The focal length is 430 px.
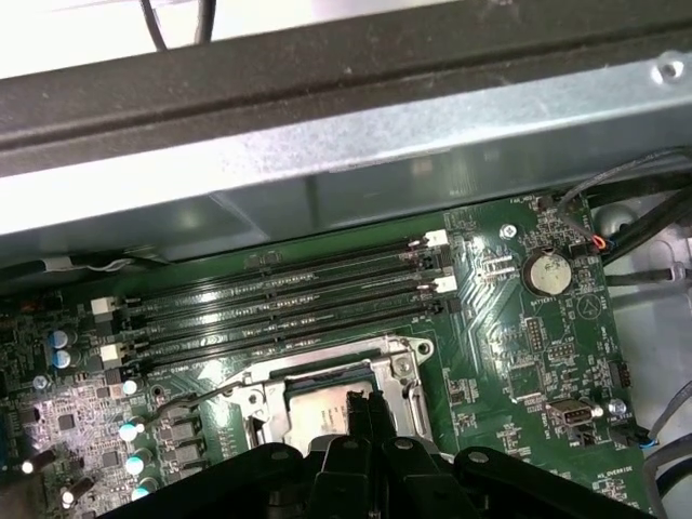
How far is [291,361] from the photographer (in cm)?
20.4

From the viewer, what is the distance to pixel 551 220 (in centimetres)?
21.3

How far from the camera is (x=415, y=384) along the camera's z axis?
0.660 feet

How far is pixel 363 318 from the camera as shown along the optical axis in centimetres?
20.4

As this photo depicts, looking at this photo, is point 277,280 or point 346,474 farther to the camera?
point 277,280

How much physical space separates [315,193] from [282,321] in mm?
96

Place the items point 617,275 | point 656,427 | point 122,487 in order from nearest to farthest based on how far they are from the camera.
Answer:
point 656,427 < point 122,487 < point 617,275

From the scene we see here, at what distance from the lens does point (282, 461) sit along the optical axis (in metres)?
0.106

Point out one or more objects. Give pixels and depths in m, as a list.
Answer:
- green motherboard (520, 356): 0.210 m

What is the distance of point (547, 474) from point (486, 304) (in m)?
0.119

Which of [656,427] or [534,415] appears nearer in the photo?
[656,427]

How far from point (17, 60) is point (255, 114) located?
24.4 centimetres

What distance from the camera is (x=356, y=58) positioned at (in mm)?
55

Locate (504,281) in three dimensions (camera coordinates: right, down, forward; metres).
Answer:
(0.079, 0.007, 0.211)

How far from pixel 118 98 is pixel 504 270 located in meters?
0.192

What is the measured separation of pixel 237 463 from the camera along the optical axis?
0.102m

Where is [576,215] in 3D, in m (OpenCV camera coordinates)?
(0.117, -0.026, 0.213)

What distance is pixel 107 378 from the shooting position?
0.603 feet
